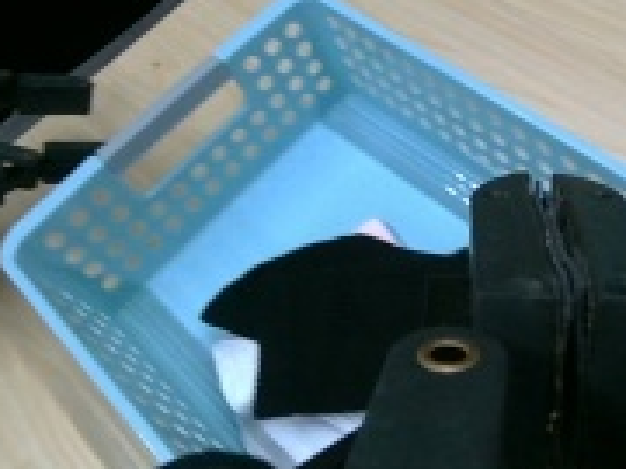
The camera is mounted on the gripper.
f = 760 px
The point at 575,116 to the light blue basket @ 175,119, how far?
A) 5.3 inches
B) 8.6 inches
B
The point at 175,363 to the point at 154,64, how far?
A) 2.9 inches
B) 5.1 inches
C) 16.3 inches
D) 9.2 inches
D
The point at 252,88 to the point at 509,303, how far?
A) 8.1 inches
B) 14.4 inches
B
The point at 36,422 to the point at 610,352, how far?
A) 25.8 inches
B) 16.3 inches
B
